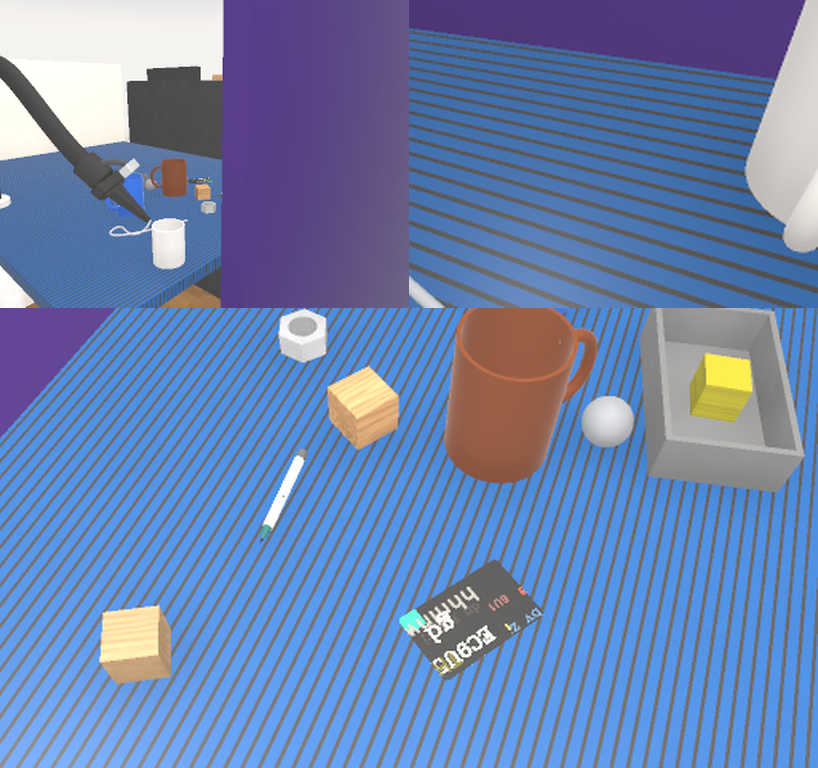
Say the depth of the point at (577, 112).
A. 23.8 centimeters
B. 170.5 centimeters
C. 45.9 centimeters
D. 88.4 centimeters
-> A. 23.8 centimeters
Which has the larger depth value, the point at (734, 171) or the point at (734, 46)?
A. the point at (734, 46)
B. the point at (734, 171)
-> A. the point at (734, 46)
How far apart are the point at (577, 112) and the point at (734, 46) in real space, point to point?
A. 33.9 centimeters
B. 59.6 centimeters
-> A. 33.9 centimeters
